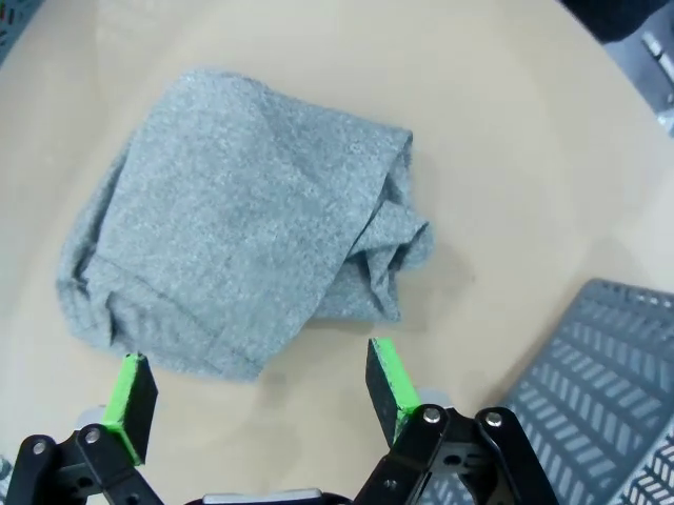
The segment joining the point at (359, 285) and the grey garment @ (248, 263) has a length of 5.6 centimeters.
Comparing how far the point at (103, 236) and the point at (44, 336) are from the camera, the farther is the point at (44, 336).
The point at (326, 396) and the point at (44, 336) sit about 20.6 centimeters from each other.
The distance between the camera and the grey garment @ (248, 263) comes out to 17.9 centimeters.
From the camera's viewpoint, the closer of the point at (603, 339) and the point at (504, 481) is the point at (504, 481).
